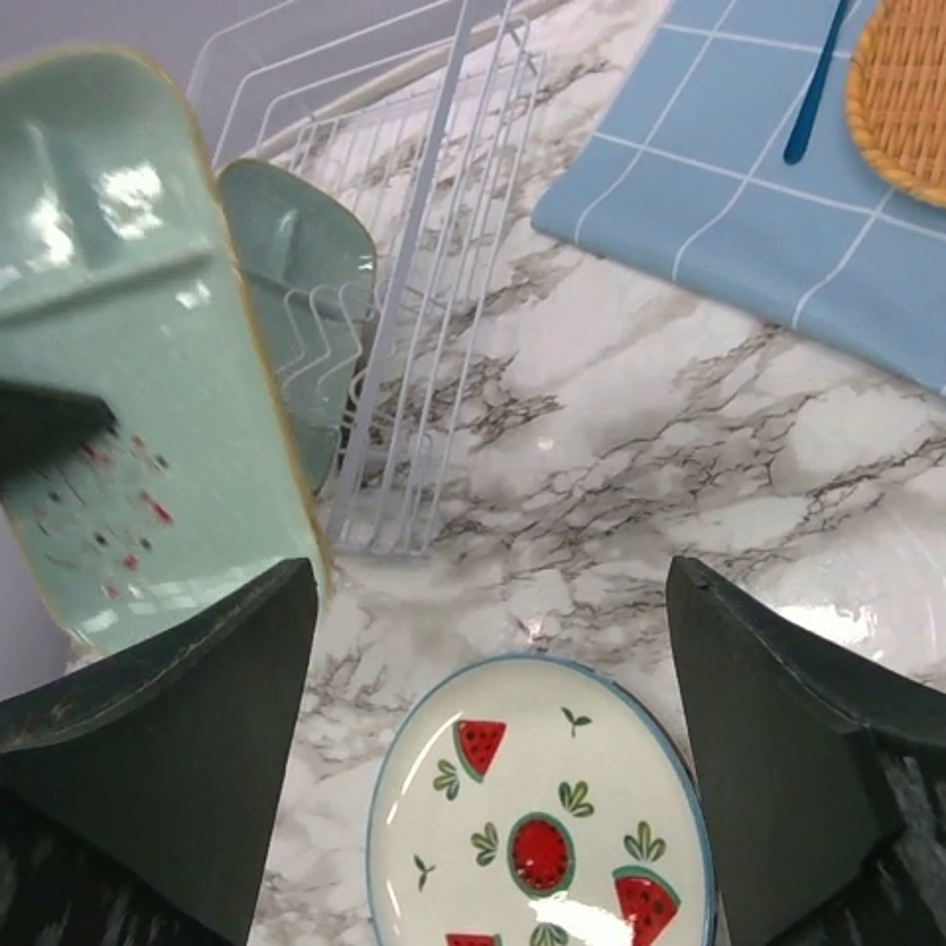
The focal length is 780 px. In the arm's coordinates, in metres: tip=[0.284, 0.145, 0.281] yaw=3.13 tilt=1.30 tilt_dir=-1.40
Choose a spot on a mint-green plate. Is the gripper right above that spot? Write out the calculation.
Mint-green plate: at (56, 217)
Where the gripper would land: (830, 688)
Offset right in the picture ≈ -0.180 m
Offset up in the picture ≈ 0.158 m
Picture right, in the arm's axes = (cos(yaw), sin(yaw)) = (cos(3.13), sin(3.13)) = (-1.000, 0.012)
Picture up, in the arm's axes = (-sin(yaw), cos(yaw)) = (-0.012, -1.000)
Move = offset right × picture right + offset up × picture up = -0.180 × (-1.000, 0.012) + 0.158 × (-0.012, -1.000) = (0.178, -0.160) m
New position = tip + move = (0.284, 0.145) + (0.178, -0.160) = (0.462, -0.015) m
Distance to move = √(0.178² + (-0.160)²) = 0.239 m
Lined up (within 0.02 m)? 0.239 ≥ 0.02, so no
